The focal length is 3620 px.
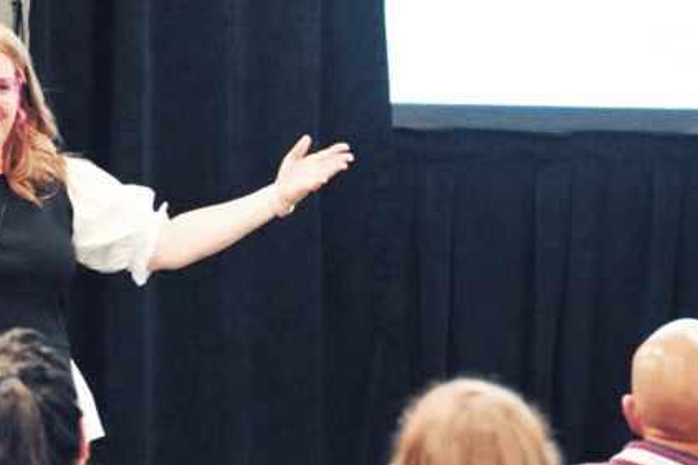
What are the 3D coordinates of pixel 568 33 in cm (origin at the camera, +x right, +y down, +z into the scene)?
(55, -50, 914)

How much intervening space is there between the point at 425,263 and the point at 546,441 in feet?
18.1

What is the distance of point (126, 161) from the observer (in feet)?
27.2

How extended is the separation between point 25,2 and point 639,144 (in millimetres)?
1762

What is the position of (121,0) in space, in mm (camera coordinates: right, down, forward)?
(-520, -530, 8285)

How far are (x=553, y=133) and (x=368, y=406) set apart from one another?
94cm

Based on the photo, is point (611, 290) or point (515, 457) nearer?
point (515, 457)

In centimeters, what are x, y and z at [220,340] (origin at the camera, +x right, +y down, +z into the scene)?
(-30, 25, 855)

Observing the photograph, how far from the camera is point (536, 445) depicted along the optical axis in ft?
12.0

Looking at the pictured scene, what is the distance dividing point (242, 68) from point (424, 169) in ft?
2.64

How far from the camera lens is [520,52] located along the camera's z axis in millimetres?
9105

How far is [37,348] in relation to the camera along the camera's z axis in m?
4.37

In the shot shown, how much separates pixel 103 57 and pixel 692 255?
6.15ft

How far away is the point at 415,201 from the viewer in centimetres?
922

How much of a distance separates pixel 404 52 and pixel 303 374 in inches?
36.5

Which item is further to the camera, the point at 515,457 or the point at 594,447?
the point at 594,447

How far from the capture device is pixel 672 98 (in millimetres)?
9225

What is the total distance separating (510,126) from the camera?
9.07 meters

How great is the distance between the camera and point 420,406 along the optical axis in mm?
3792

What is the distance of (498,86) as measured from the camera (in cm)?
908

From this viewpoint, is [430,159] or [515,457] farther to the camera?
[430,159]
